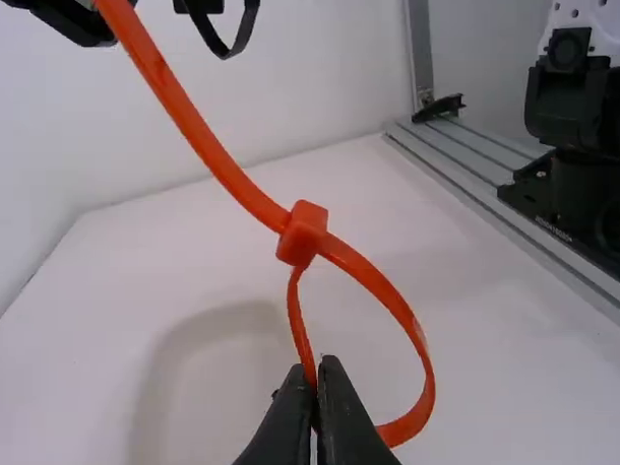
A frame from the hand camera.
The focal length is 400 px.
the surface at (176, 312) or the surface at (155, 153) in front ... the surface at (176, 312)
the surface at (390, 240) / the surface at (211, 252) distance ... 26 cm
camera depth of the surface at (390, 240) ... 50 cm
